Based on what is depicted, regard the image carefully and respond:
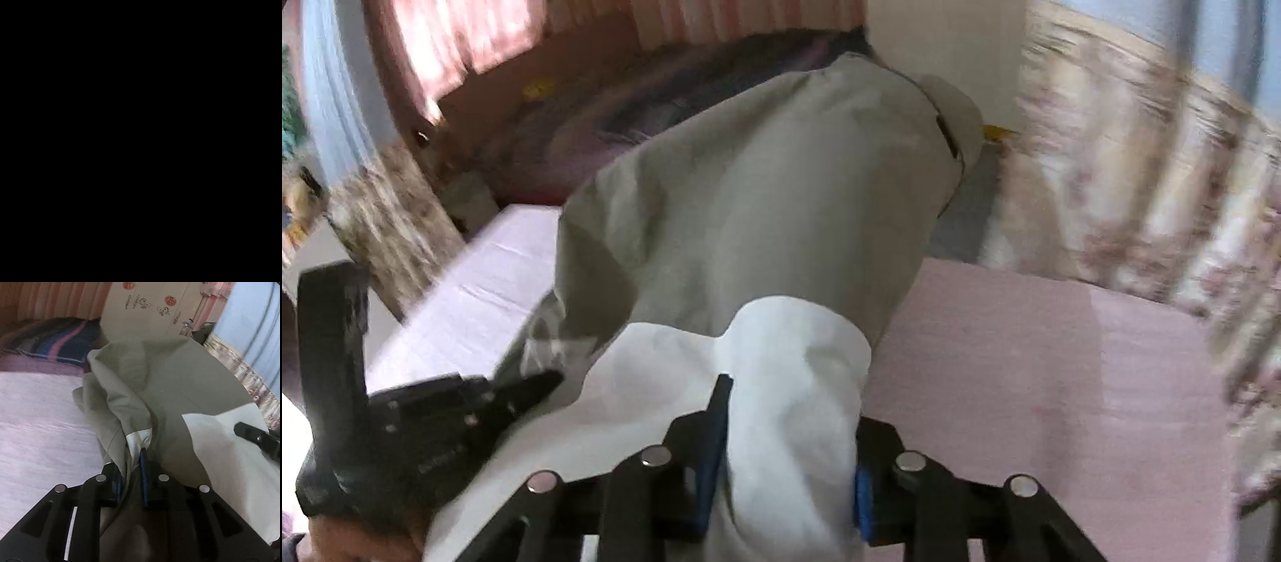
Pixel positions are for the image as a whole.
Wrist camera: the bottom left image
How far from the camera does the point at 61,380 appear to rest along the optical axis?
0.272 m

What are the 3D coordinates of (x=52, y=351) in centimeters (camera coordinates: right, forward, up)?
(-68.5, 78.4, 56.6)

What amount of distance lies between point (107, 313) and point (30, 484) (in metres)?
2.427

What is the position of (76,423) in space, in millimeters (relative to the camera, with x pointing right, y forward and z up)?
(-112, 217, -2)

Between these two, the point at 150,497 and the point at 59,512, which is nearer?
the point at 59,512

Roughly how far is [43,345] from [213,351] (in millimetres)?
1205

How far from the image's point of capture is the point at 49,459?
157 millimetres

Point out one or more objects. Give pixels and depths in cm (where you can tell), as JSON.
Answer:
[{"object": "dark striped bedding", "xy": [62, 340], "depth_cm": 89.2}, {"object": "grey garment", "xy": [174, 385]}, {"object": "bed", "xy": [13, 433]}]

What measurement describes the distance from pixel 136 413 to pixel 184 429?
0.052m

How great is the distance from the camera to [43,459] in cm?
15.2

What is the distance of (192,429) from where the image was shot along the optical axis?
0.420 feet

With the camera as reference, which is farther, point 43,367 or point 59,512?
point 43,367

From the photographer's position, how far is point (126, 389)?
0.121 metres

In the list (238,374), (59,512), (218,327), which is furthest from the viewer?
(238,374)

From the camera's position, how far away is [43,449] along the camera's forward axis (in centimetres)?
16.2

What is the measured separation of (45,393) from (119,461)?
0.249 metres

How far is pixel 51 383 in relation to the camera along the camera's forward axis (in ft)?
0.842

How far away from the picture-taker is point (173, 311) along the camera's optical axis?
1.686 m
